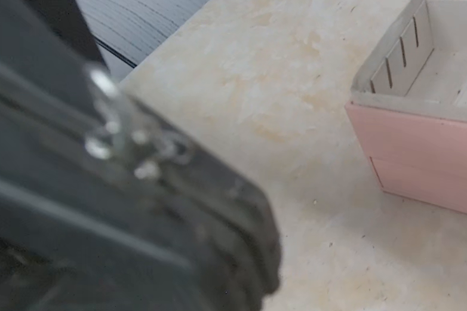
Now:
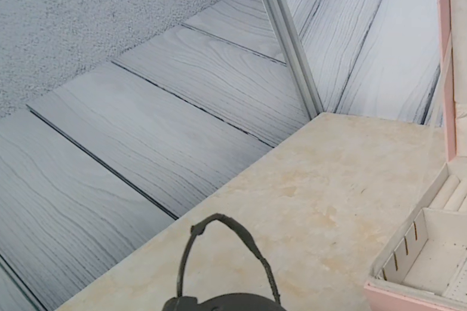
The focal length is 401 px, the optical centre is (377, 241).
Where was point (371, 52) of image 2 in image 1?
out of view
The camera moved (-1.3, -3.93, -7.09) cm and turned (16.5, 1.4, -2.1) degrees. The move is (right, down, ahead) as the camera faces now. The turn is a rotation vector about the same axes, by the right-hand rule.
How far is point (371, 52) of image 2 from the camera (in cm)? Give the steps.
Match in image 1: out of view, so can't triangulate
Depth by eye: about 67.4 cm
